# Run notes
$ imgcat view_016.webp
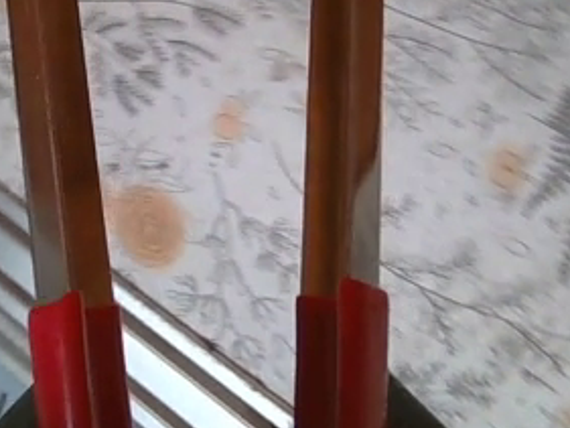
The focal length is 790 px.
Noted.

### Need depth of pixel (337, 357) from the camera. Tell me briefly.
It's 7.9 centimeters away.

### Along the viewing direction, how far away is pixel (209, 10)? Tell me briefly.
Close to 33.3 centimeters.

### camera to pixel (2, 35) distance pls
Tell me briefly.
Depth: 38.2 centimeters.

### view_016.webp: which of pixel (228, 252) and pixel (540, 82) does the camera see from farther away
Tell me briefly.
Probably pixel (228, 252).

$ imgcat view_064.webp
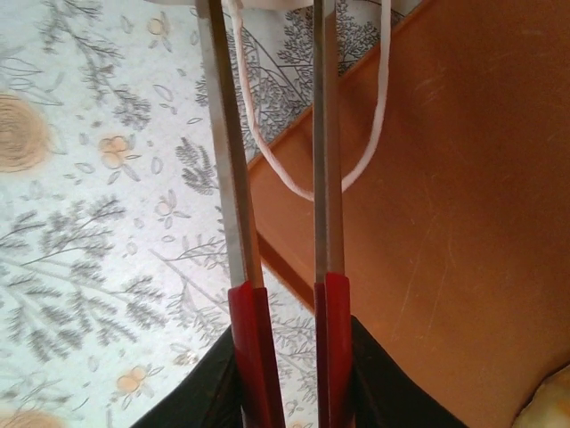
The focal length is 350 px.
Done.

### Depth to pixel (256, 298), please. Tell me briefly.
Pixel (256, 298) sits about 7.6 centimeters away.

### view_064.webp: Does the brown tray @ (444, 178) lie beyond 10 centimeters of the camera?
Yes.

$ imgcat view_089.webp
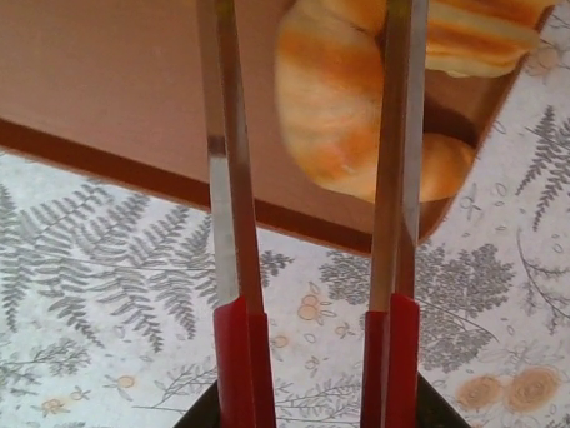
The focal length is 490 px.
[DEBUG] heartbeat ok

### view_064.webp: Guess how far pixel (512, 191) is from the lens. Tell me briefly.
I'd estimate 22.5 centimeters.

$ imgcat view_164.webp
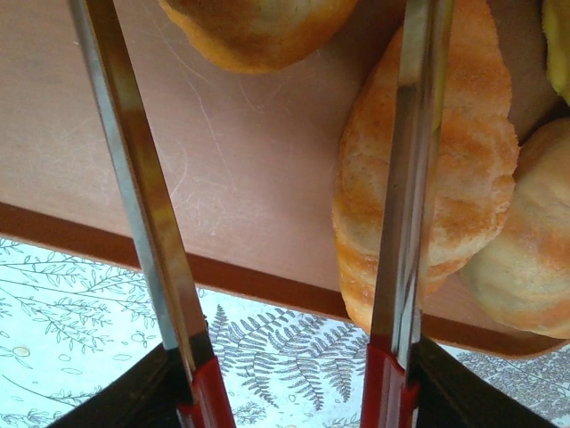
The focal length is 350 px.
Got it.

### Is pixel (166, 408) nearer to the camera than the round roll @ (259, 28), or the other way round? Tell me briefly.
That would be pixel (166, 408).

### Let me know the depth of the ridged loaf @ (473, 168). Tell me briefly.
11.0 centimeters, roughly.

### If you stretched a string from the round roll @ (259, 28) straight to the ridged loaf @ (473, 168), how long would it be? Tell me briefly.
The distance is about 7.8 centimeters.

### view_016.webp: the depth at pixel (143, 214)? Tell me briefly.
I'd estimate 37.1 centimeters.

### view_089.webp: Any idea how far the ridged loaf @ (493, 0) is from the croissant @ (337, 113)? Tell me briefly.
Estimated: 7.2 centimeters.

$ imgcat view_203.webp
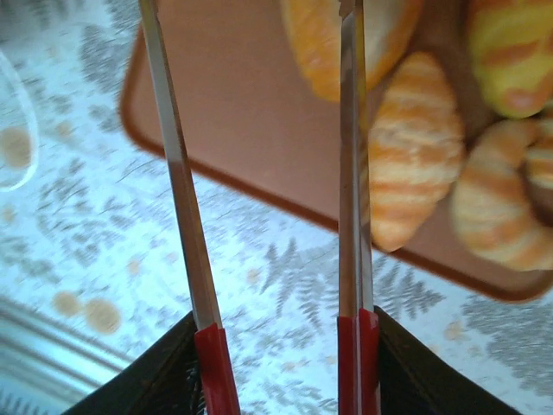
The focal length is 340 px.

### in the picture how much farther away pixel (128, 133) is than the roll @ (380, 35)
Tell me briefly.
Pixel (128, 133) sits 7.3 centimeters further back.

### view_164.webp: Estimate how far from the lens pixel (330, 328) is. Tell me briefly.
Estimated at 20.1 centimeters.

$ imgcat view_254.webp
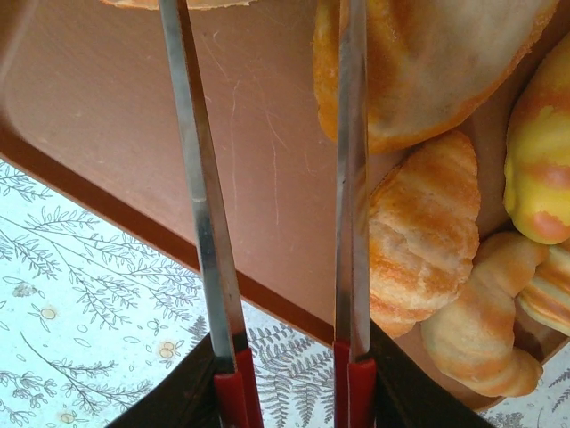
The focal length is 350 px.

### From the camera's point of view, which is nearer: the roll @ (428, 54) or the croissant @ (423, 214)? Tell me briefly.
That's the roll.

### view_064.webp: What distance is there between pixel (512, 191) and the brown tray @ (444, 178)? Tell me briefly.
Close to 5.1 centimeters.

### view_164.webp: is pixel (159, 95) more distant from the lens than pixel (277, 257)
No.

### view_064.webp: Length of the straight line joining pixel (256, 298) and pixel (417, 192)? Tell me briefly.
approx 16.6 centimeters

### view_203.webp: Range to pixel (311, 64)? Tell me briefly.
About 23.1 centimeters.

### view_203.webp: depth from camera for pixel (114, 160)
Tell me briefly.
Estimated at 30.2 centimeters.

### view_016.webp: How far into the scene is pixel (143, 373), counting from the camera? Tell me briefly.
38.8 centimeters or so.

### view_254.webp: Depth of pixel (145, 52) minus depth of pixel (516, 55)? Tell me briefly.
3.4 centimeters more distance.

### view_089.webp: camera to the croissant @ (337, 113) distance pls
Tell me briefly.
18.8 centimeters or so.

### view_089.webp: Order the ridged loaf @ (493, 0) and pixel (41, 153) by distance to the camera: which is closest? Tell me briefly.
The ridged loaf @ (493, 0) is the nearer one.

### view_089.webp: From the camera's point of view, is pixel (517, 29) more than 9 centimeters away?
Yes.

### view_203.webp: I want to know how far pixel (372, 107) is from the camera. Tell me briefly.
Estimated at 26.0 centimeters.

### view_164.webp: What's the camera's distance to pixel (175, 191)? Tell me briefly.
Maybe 15.1 centimeters.

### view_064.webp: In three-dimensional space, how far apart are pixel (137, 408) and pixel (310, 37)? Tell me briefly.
Roughly 24.4 centimeters in a straight line.

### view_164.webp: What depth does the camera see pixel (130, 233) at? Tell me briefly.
Close to 16.0 centimeters.

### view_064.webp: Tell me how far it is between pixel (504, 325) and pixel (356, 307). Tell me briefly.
It's about 11.6 centimeters.

